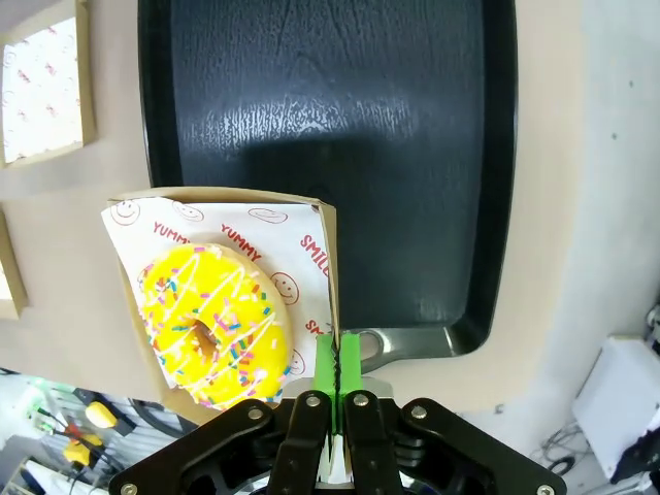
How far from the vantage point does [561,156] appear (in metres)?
0.28

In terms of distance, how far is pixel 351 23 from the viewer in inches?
9.67

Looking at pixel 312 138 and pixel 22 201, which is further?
pixel 22 201

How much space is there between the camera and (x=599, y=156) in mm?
1087

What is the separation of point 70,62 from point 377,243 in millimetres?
339

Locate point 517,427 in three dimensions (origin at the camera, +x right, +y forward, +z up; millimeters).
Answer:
(962, 1633, -886)

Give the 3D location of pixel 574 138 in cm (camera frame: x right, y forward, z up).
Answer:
(21.7, 27.2, 10.4)

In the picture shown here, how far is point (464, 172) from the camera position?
28.8 centimetres

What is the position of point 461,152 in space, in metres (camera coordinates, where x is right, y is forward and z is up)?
(0.105, 0.281, 0.083)

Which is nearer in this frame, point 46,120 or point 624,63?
point 46,120

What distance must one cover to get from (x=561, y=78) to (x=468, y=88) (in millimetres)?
92

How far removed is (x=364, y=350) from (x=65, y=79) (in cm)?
39.4

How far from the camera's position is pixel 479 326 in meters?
0.33

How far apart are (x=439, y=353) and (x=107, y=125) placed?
1.231ft

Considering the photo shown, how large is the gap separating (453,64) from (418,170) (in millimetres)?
91

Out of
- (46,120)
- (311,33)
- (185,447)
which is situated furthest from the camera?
(46,120)

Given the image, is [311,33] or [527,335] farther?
[527,335]

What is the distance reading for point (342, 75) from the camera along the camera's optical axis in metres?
0.26

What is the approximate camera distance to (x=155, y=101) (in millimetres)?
259

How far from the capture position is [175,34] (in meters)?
0.25

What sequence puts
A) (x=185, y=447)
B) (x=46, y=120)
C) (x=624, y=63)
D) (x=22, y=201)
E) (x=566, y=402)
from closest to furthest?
1. (x=185, y=447)
2. (x=46, y=120)
3. (x=22, y=201)
4. (x=624, y=63)
5. (x=566, y=402)

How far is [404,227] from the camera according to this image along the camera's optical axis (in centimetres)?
30.8

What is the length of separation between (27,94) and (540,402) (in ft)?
6.81
